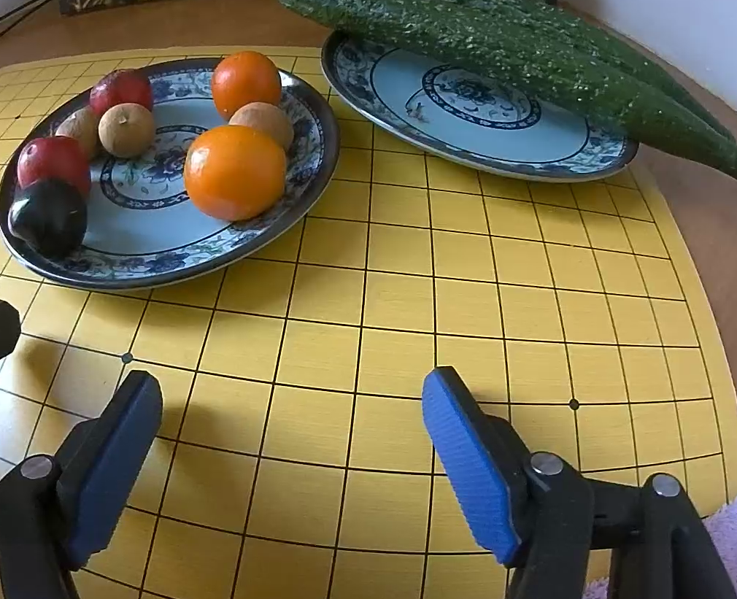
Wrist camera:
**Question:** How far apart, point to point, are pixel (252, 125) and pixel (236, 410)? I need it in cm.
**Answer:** About 10.0 cm

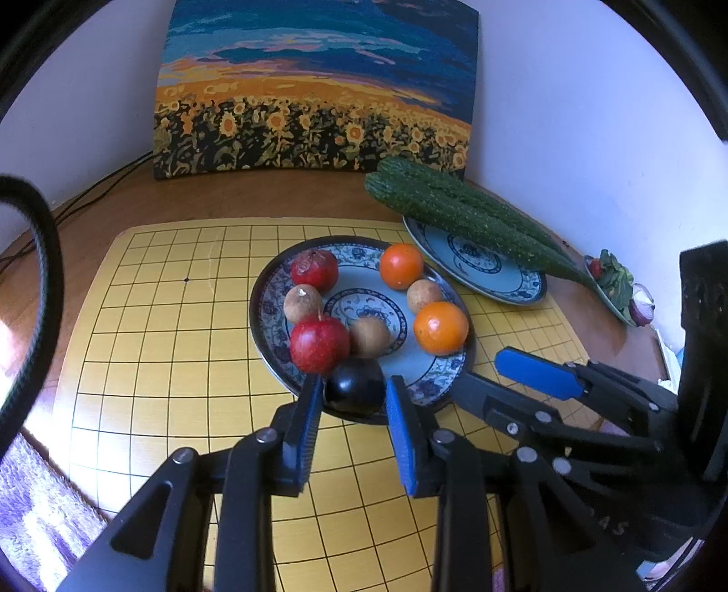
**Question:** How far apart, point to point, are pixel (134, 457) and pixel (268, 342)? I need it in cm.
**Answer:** About 10.2 cm

